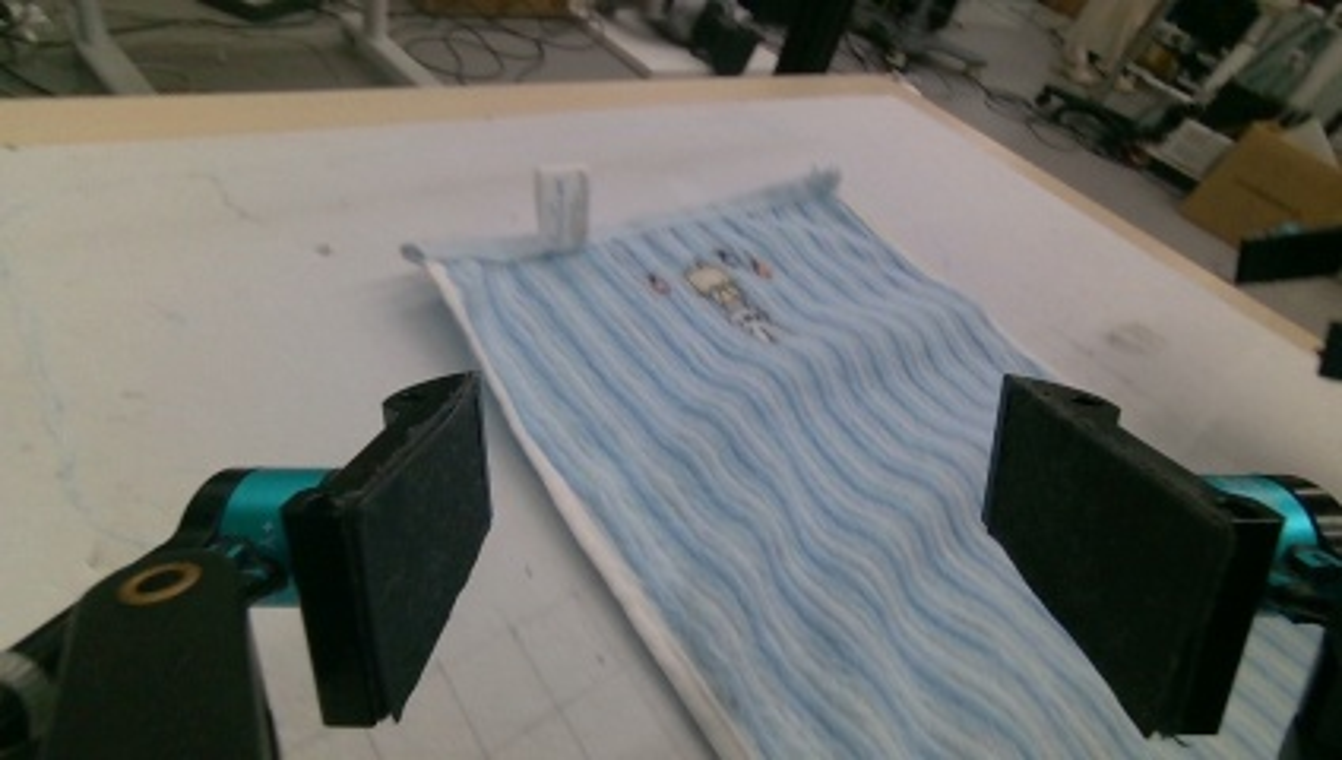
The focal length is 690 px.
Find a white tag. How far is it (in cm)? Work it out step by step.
Position in the image: (561, 182)
Edges: (561, 166), (561, 248)
Size in the image = 248 - 166 = 82 px
Actual size ~ 3.5 cm
Distance = focal length * actual size / size in the image = 690 * 3.5 / 82 = 29.5 cm
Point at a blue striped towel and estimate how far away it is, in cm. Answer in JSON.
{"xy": [742, 372], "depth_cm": 28.1}
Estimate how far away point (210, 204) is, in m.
0.268
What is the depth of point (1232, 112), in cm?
280.9
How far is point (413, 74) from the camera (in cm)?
169.6
